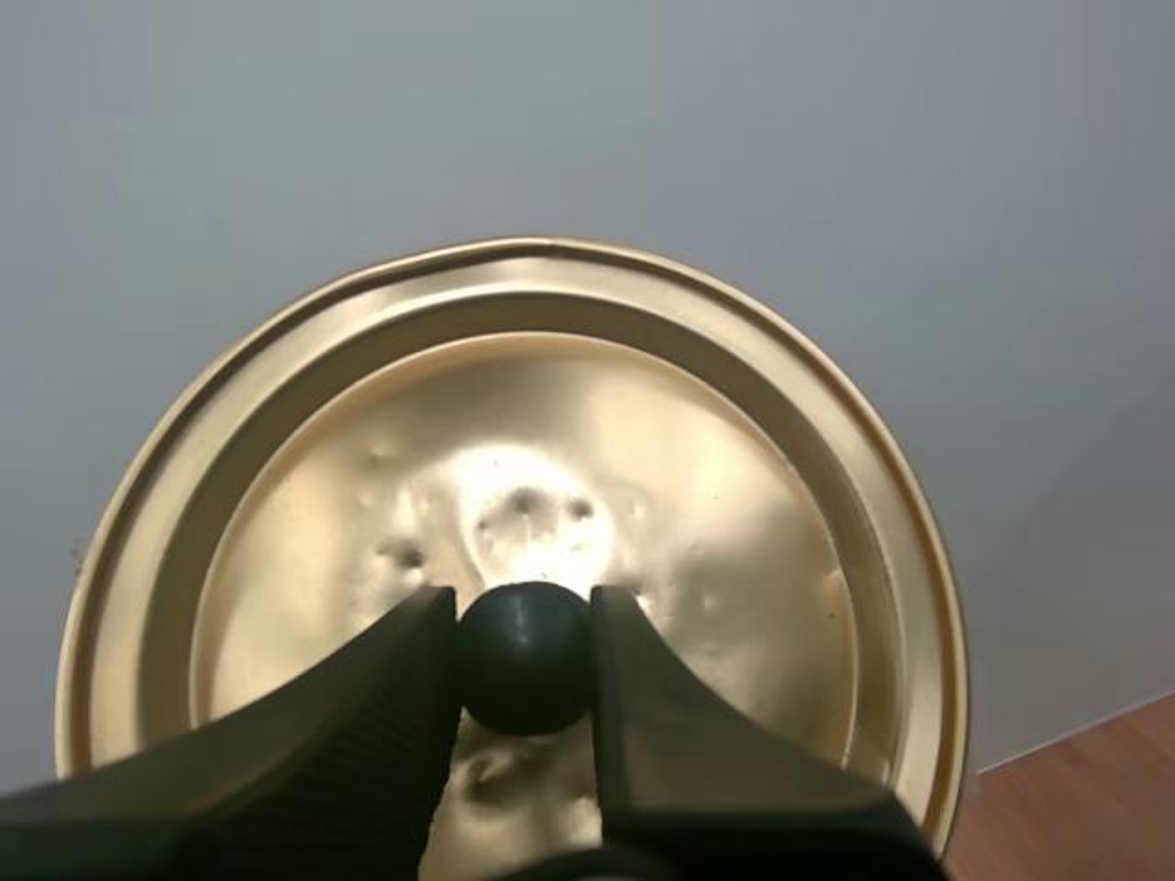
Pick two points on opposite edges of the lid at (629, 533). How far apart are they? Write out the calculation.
Real size ≈ 15.9 cm
Edge pixels: (120, 489), (948, 562)
Size in pixels = √((948 − 120)² + (562 − 489)²) = 831 px
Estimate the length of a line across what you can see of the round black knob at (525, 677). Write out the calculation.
Real size ≈ 2.5 cm
Edge pixels: (525, 582), (525, 735)
Size in pixels = 735 − 582 = 153 px
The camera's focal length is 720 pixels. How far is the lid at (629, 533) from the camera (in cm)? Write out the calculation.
Distance = focal length × real size / size in pixels = 720 × 15.9 / 831 = 13.8 cm
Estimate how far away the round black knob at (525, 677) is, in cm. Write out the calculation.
Distance = focal length × real size / size in pixels = 720 × 2.5 / 153 = 11.8 cm
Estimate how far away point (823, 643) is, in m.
0.14
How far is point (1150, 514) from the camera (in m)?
0.41
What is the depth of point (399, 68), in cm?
23.8
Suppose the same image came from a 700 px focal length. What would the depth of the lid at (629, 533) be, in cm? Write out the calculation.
Distance = focal length × real size / size in pixels = 700 × 15.9 / 831 = 13.4 cm
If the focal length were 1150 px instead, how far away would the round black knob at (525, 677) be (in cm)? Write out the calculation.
Distance = focal length × real size / size in pixels = 1150 × 2.5 / 153 = 18.8 cm
